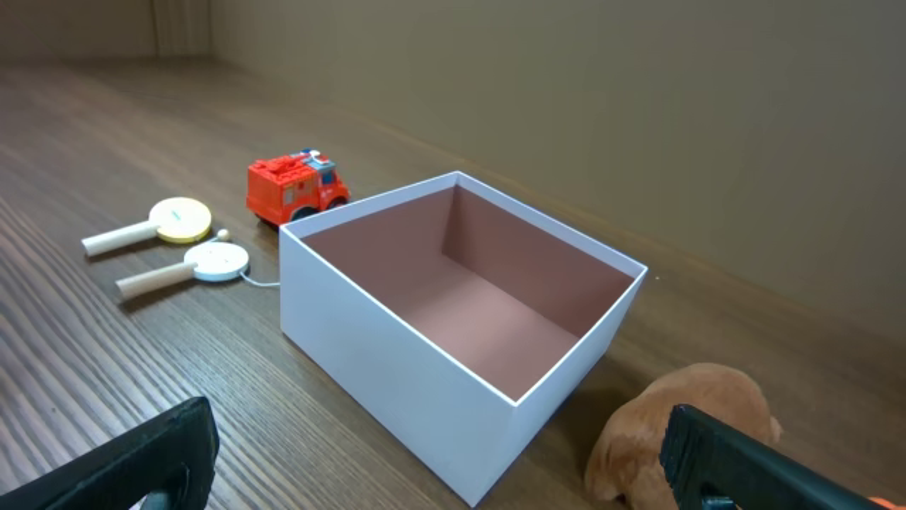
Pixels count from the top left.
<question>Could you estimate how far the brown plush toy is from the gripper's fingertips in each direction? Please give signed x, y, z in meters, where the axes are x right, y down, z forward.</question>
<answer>(0.103, 0.092, 0.170)</answer>
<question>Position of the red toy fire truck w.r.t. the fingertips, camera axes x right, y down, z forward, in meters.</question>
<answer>(-0.139, -0.094, 0.329)</answer>
